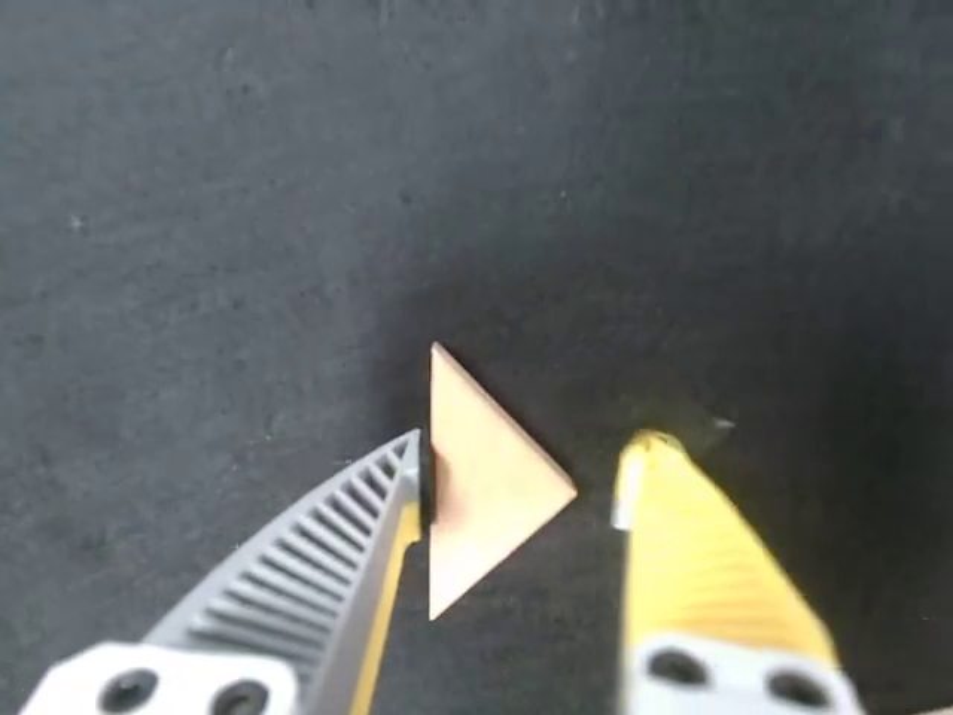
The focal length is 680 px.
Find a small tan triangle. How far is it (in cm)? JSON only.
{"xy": [480, 486], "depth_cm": 11.4}
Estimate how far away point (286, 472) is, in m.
0.113
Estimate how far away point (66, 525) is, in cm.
11.7
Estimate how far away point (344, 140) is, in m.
0.098
